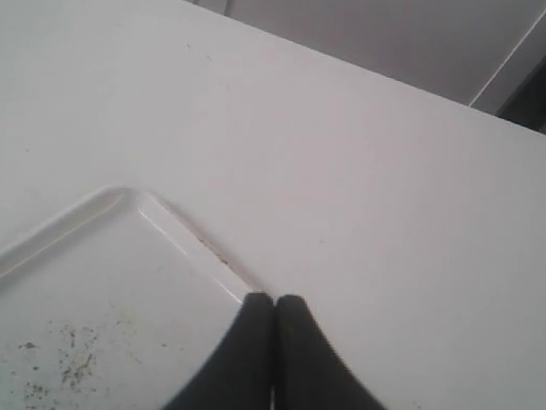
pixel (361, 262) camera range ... 16.9 in
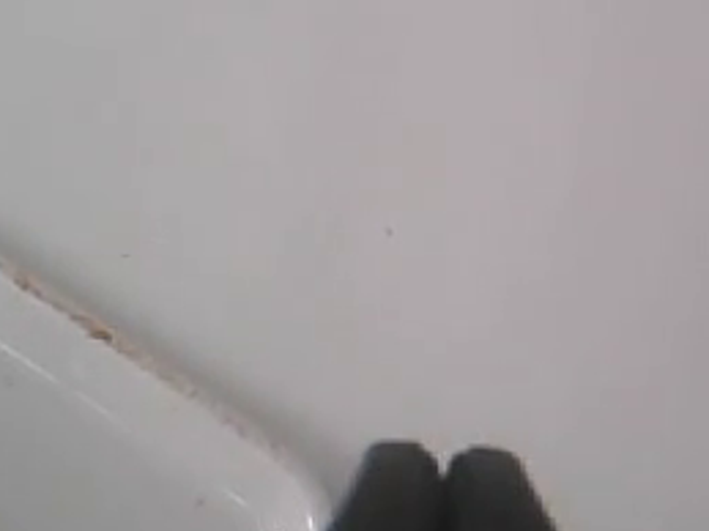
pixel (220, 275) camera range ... 14.9 in
